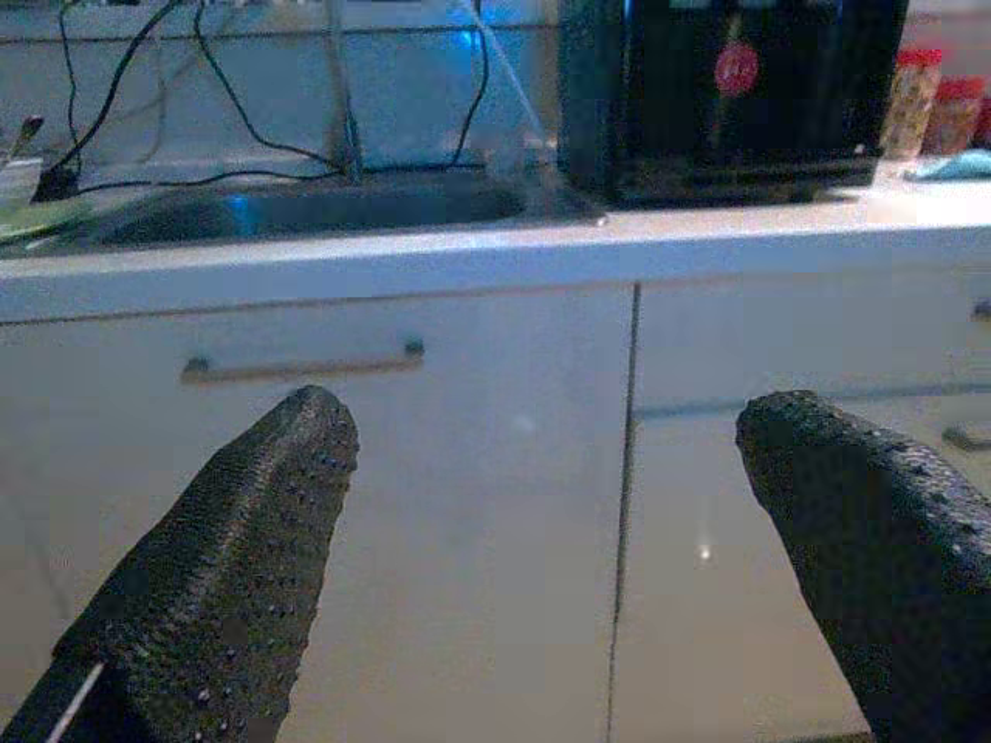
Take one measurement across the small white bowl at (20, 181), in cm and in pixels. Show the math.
Real size ≈ 4.6 cm
Endpoints: (20, 160), (20, 206)
Apparent size = 206 - 160 = 46 px
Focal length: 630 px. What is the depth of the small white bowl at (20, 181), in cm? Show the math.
Depth = focal length * real size / apparent size = 630 * 4.6 / 46 = 63.0 cm
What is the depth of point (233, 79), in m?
0.875
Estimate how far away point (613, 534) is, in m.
0.638
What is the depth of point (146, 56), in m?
0.846
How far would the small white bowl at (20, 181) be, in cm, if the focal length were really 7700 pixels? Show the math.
Depth = focal length * real size / apparent size = 7700 * 4.6 / 46 = 770.0 cm
